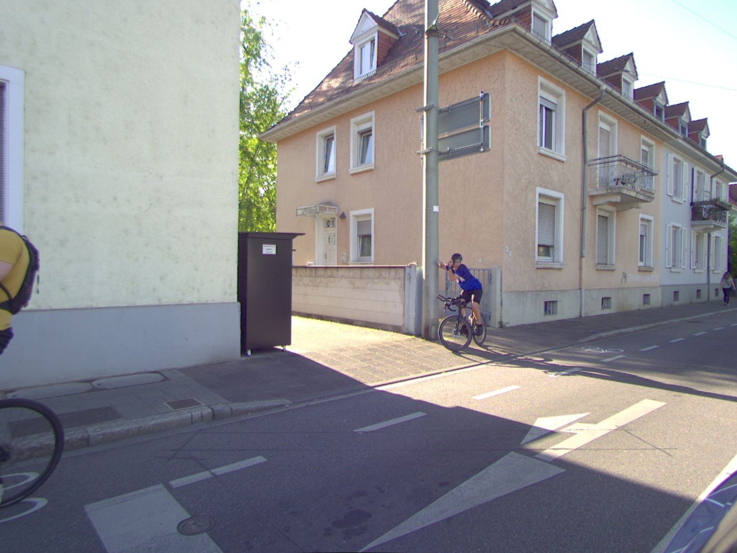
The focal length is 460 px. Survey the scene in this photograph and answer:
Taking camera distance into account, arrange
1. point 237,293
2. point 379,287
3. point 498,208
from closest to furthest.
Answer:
point 237,293
point 379,287
point 498,208

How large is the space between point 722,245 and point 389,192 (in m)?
24.3

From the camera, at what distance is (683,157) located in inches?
901

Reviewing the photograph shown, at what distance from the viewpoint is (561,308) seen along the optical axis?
14.3 m

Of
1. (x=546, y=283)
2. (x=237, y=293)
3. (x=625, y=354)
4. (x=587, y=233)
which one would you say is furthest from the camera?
(x=587, y=233)

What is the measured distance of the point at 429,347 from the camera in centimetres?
874

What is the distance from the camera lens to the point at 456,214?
1341 cm

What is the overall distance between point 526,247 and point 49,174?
36.8 feet

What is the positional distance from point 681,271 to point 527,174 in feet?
47.6

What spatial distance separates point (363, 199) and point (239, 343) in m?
10.1

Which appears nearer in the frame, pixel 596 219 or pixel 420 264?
pixel 420 264

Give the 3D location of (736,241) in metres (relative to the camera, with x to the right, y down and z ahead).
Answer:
(24.82, -2.26, 31.84)

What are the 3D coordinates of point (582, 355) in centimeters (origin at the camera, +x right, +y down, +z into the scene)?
(400, 142, 873)

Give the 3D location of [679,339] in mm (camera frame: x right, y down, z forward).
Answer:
(7277, 1413, 11013)

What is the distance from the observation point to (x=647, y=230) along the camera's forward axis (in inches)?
786

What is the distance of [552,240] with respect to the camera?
14.4 metres

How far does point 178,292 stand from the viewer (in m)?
6.54

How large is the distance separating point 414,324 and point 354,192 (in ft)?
26.0

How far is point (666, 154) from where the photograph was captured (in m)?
20.8

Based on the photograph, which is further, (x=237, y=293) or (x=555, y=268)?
(x=555, y=268)

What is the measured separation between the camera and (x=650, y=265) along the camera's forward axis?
19388mm

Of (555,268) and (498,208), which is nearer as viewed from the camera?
(498,208)

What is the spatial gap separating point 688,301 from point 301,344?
22.2m
